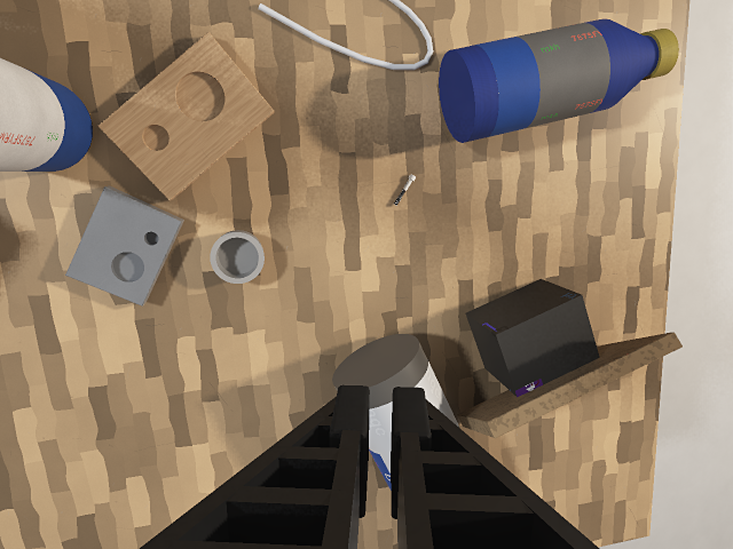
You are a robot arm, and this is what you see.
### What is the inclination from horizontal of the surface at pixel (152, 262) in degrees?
1

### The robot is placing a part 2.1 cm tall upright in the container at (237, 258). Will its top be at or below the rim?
No.

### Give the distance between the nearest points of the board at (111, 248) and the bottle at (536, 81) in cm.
18.6

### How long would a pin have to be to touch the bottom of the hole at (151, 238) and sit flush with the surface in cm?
0.6

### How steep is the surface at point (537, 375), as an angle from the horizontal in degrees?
0

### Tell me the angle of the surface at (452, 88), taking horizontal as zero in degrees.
90

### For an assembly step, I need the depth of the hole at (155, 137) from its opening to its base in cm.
0.4

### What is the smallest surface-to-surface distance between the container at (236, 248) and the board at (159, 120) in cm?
3.7

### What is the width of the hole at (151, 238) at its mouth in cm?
0.9

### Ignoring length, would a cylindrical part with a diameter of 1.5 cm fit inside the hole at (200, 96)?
Yes.

